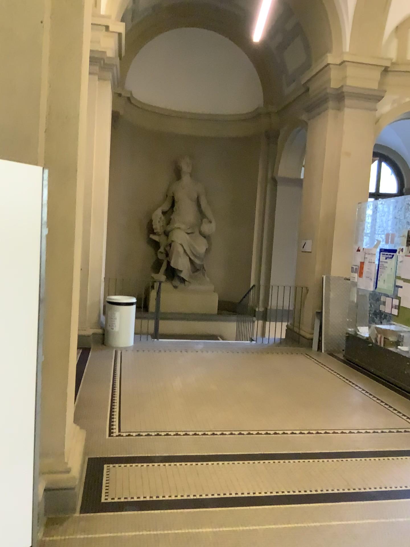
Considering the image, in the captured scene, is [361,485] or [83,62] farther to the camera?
[361,485]

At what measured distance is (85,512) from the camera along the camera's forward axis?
270cm

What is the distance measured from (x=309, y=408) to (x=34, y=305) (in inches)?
134

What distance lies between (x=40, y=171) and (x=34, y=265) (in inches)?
16.8

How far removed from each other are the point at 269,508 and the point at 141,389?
7.75 feet

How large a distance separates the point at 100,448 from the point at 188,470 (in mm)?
725

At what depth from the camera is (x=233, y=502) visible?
291 centimetres

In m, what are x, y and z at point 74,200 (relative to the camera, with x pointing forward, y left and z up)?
(2.70, 0.77, 0.39)

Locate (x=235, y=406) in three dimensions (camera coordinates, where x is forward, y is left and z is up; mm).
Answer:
(4590, -309, -1394)

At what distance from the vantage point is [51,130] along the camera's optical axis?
2.56 metres

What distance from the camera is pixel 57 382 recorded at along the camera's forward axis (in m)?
2.78

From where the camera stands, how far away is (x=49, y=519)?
2568 millimetres

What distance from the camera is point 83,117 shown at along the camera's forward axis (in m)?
2.78

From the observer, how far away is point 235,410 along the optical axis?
4.47 m

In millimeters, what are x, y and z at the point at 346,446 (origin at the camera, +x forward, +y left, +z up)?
(3809, -1184, -1495)

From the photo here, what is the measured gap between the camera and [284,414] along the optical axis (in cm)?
442

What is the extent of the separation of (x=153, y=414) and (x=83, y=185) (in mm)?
2309

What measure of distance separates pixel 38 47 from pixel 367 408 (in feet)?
14.3

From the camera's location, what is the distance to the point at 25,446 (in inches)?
83.0
